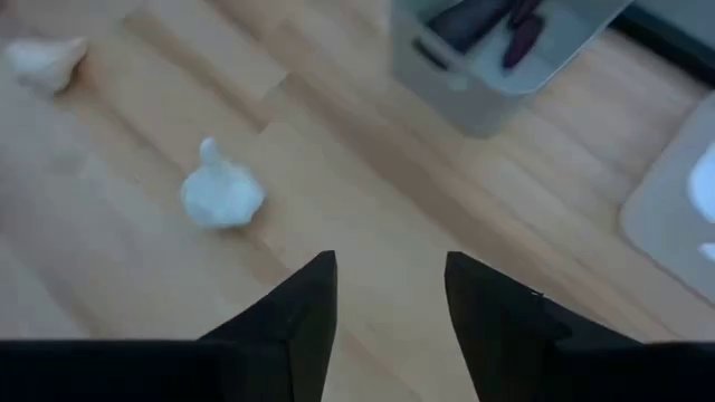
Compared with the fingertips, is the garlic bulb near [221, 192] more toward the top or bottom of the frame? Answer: The garlic bulb near [221, 192] is nearer the top of the frame than the fingertips.
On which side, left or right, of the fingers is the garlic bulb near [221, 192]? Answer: left
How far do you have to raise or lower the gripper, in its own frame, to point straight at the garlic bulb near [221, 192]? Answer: Move 0.032 metres down.
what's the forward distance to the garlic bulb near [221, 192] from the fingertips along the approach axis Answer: Something like 0.160 metres.
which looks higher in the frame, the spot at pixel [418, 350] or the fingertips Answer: In the frame, the fingertips appear higher than the spot at pixel [418, 350].
